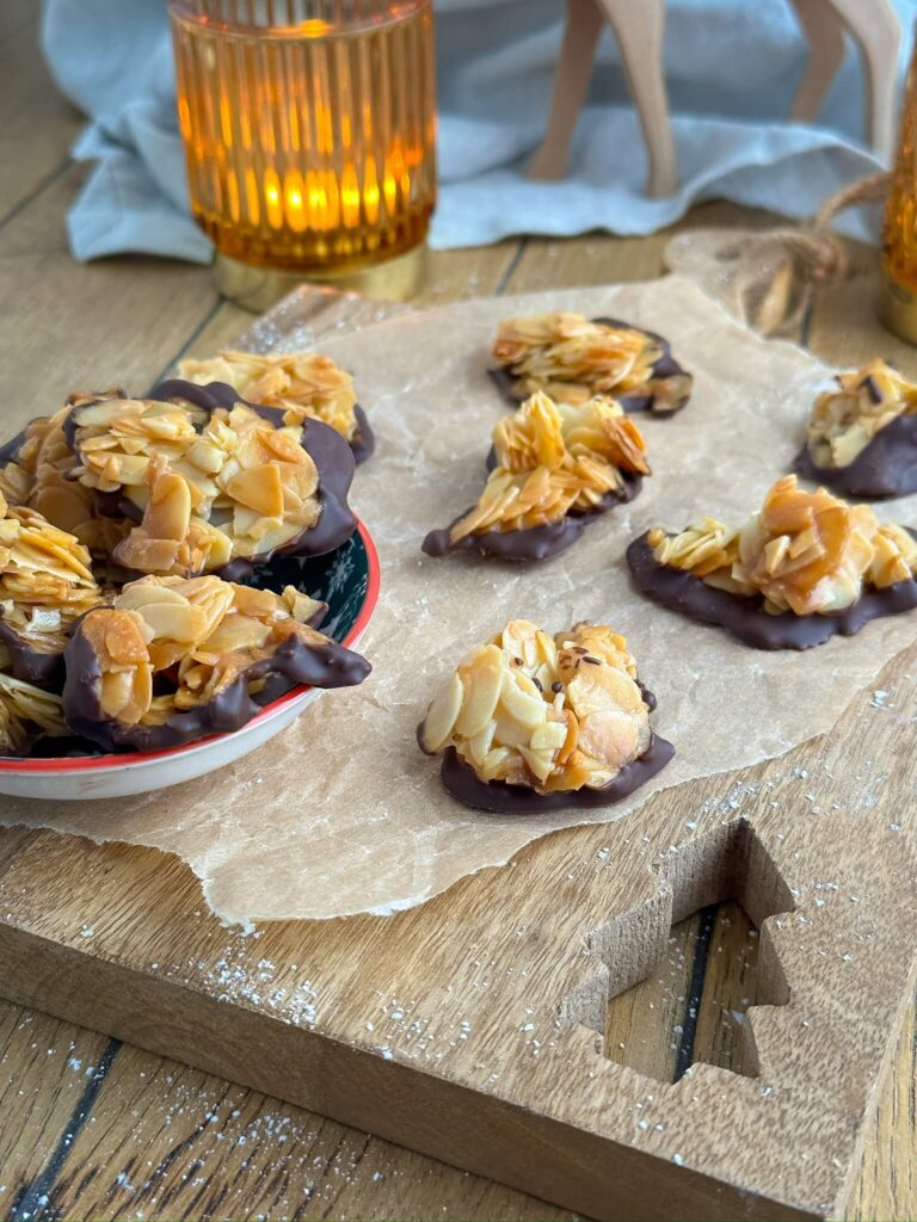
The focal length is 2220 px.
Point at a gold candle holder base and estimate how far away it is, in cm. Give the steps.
Location: (285, 281)
Endpoints: (214, 283), (422, 275)
Span in the image = sqrt((422 - 214)^2 + (283 - 275)^2) = 208 px
Real span ≈ 6.3 cm
Depth = focal length * real span / span in the image = 2220 * 6.3 / 208 = 67.2 cm
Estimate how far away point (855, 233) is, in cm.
71.6
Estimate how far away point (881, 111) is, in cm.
71.1
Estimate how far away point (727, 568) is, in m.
0.510
